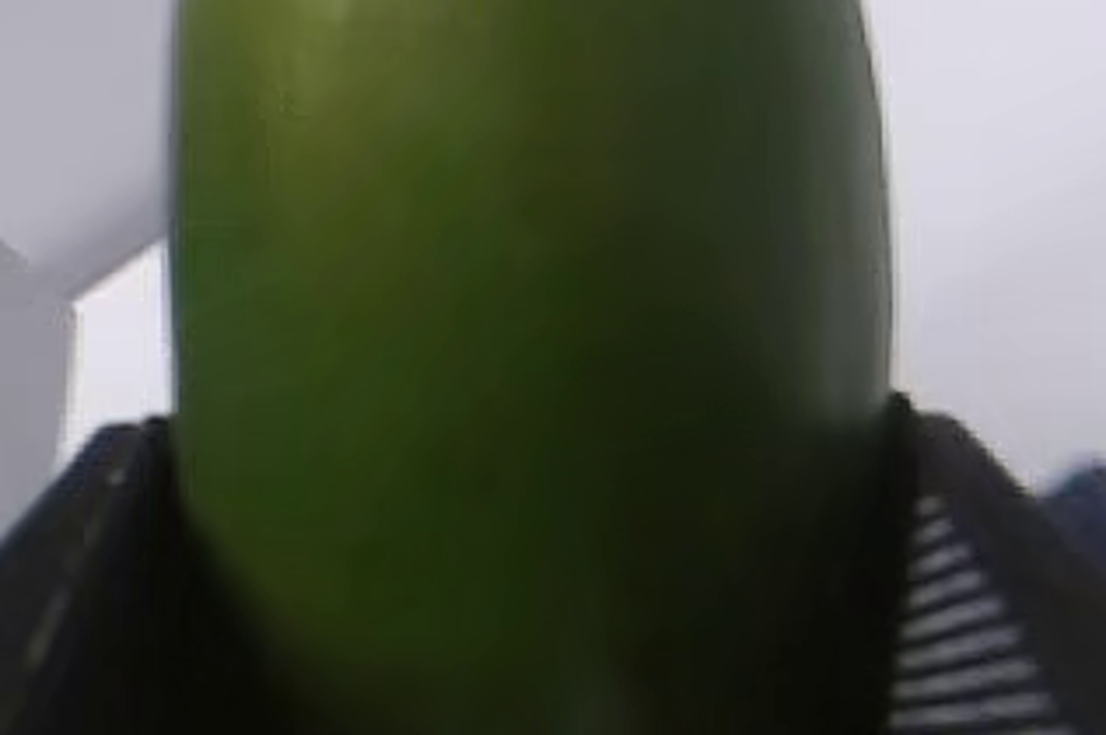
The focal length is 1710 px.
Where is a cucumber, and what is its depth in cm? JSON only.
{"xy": [537, 225], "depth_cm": 8.9}
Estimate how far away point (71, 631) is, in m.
0.086
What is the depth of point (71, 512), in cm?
9.8
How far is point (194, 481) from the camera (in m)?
0.102
